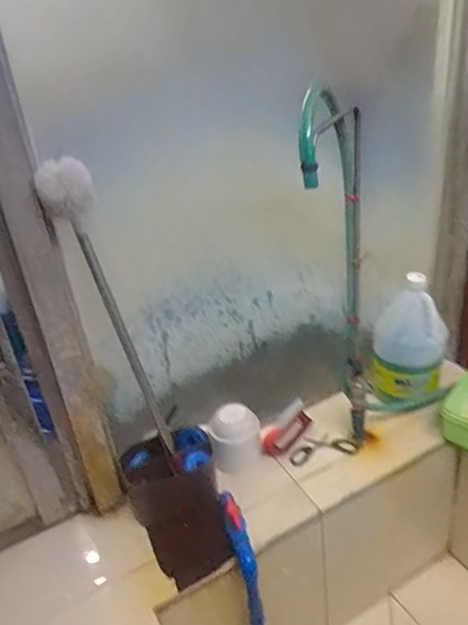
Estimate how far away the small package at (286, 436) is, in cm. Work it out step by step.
Edge pixels: (305, 411), (263, 453)
Actual size parallel to the image plane: about 11.9 cm
Apparent size = sqrt((305 - 263)^2 + (453 - 411)^2) = 59 px
Focal length: about 540 px
Depth = focal length * actual size / apparent size = 540 * 11.9 / 59 = 108.9 cm
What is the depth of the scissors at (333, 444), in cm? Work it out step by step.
Edge pixels: (288, 459), (363, 442)
Actual size parallel to the image plane: about 15.7 cm
Apparent size = sqrt((363 - 288)^2 + (459 - 442)^2) = 77 px
Depth = focal length * actual size / apparent size = 540 * 15.7 / 77 = 110.1 cm
